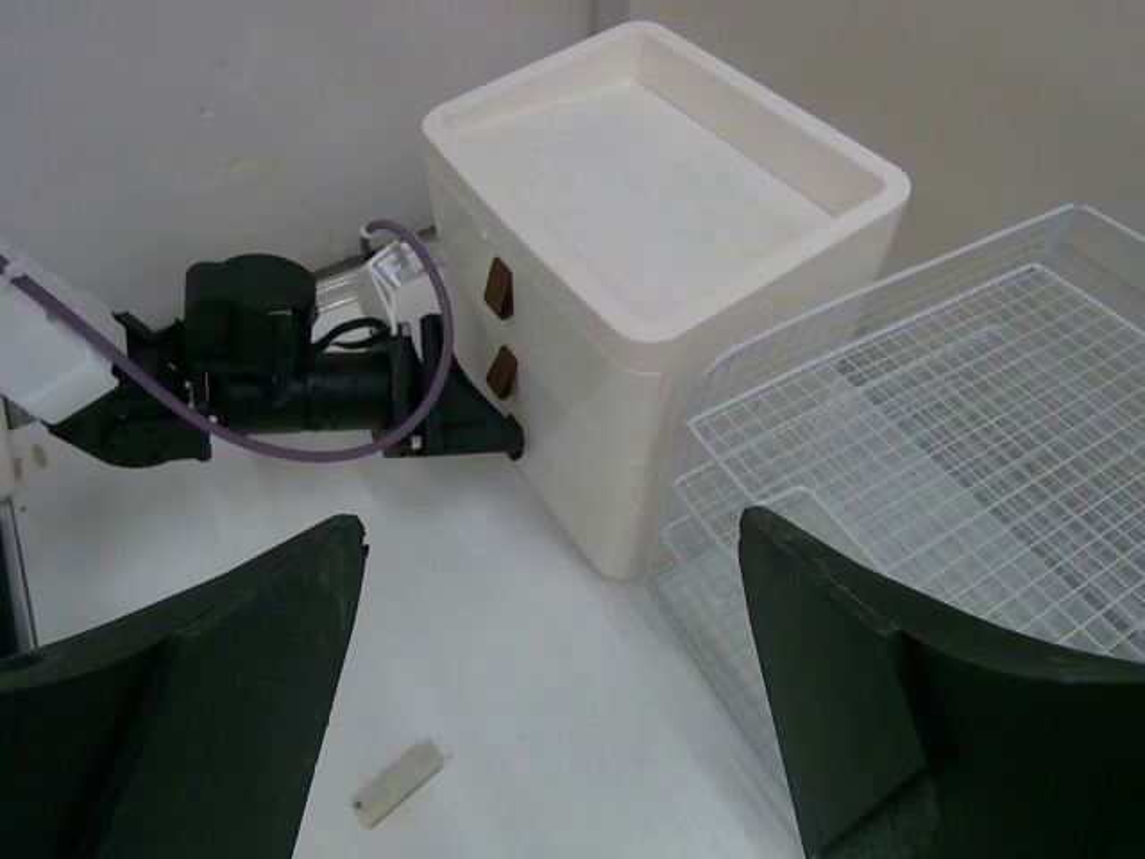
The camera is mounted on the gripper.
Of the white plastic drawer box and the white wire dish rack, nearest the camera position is the white plastic drawer box.
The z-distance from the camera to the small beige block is 0.445m.
